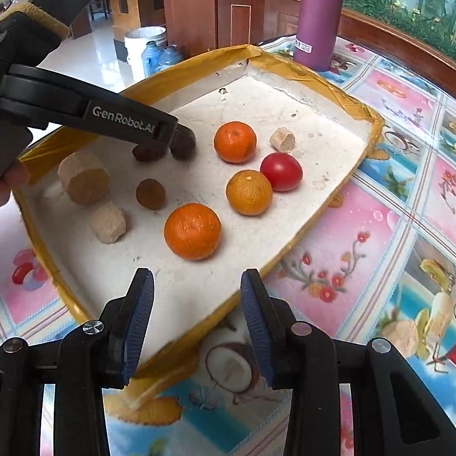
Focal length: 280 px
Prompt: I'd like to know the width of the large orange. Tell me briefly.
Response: The large orange: about 3.6 cm.

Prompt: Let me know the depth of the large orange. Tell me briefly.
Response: The depth is 16.2 cm.

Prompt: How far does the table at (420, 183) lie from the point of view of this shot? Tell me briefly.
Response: I'd say 21.3 cm.

